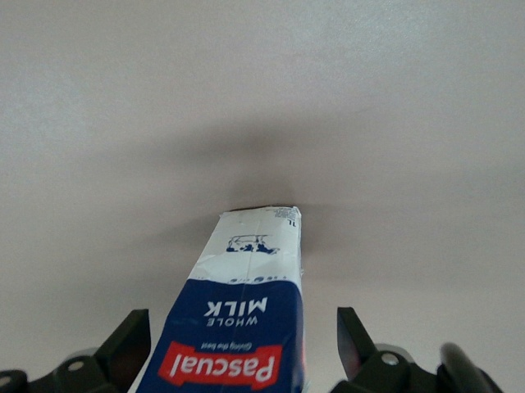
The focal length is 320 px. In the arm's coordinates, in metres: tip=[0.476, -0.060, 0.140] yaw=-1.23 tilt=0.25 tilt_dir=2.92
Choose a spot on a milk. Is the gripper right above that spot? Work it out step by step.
Milk: pixel (250, 287)
Where the gripper would land: (272, 212)
Gap right in the picture: about 0.003 m
Gap up in the picture: about 0.011 m (as if seen from straight overhead; perspective puts the point's pixel below the landing spot)
Picture right, in the arm's axes = (cos(yaw), sin(yaw)) = (cos(-1.23), sin(-1.23)) = (0.334, -0.942)
Picture up, in the arm's axes = (-sin(yaw), cos(yaw)) = (0.942, 0.334)
Move = gap right * picture right + gap up * picture up = 0.003 * (0.334, -0.942) + 0.011 * (0.942, 0.334) = (0.011, 0.001) m
New position = tip + move = (0.476, -0.060) + (0.011, 0.001) = (0.487, -0.059) m
Length of the move = sqrt(0.011^2 + 0.001^2) = 0.011 m
Lined up (within 0.02 m)? 0.011 < 0.02, so yes
